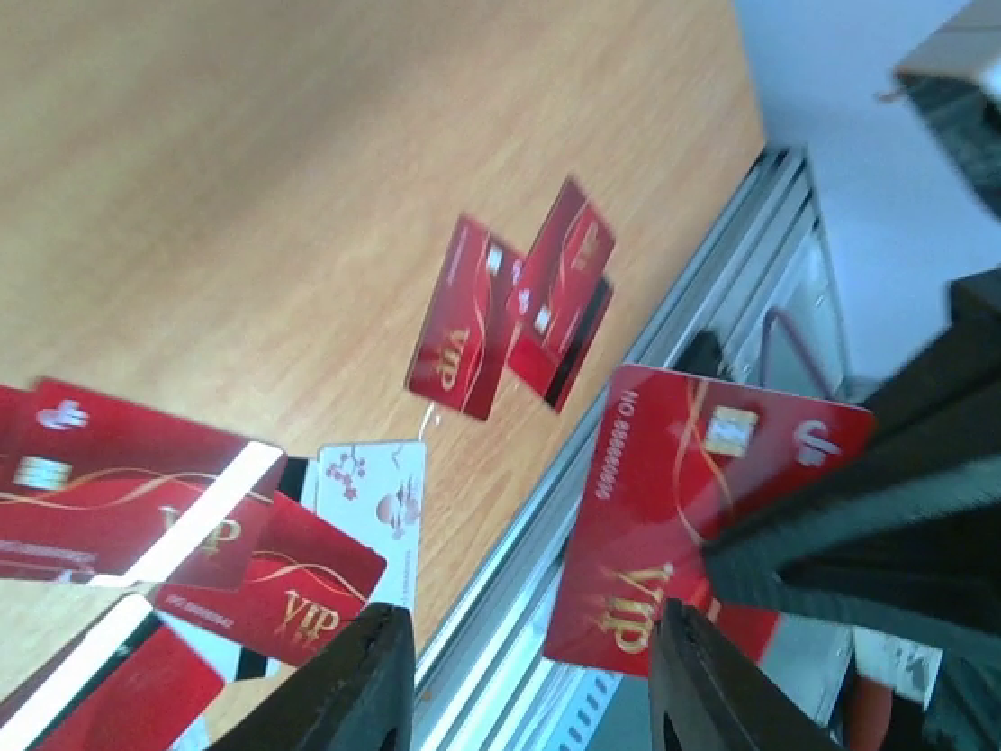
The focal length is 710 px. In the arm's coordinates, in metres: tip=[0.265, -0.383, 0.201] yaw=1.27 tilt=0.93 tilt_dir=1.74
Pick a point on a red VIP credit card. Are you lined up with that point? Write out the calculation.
Red VIP credit card: at (310, 577)
Going straight down, the gripper lands at: (77, 465)
Offset right in the image: about 0.081 m
Offset up in the image: about -0.056 m
Image right, in the arm's axes = (cos(yaw), sin(yaw)) = (cos(1.27), sin(1.27)) = (0.296, 0.955)
Image up, in the arm's axes = (-sin(yaw), cos(yaw)) = (-0.955, 0.296)
Move = offset right * image right + offset up * image up = 0.081 * (0.296, 0.955) + (-0.056) * (-0.955, 0.296) = (0.077, 0.061) m
Goal = tip + move = (0.265, -0.383) + (0.077, 0.061) = (0.342, -0.322) m
Distance to move = sqrt(0.077^2 + 0.061^2) = 0.098 m
Lined up (within 0.02 m)? 0.098 >= 0.02, so no
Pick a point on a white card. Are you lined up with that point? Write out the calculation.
White card: at (371, 485)
Going straight down, the gripper lands at: (77, 465)
Offset right in the image: about 0.110 m
Offset up in the image: about -0.023 m
Image right, in the arm's axes = (cos(yaw), sin(yaw)) = (cos(1.27), sin(1.27)) = (0.296, 0.955)
Image up, in the arm's axes = (-sin(yaw), cos(yaw)) = (-0.955, 0.296)
Move = offset right * image right + offset up * image up = 0.110 * (0.296, 0.955) + (-0.023) * (-0.955, 0.296) = (0.055, 0.098) m
Goal = tip + move = (0.265, -0.383) + (0.055, 0.098) = (0.320, -0.285) m
Distance to move = sqrt(0.055^2 + 0.098^2) = 0.112 m
Lined up (within 0.02 m)? 0.112 >= 0.02, so no
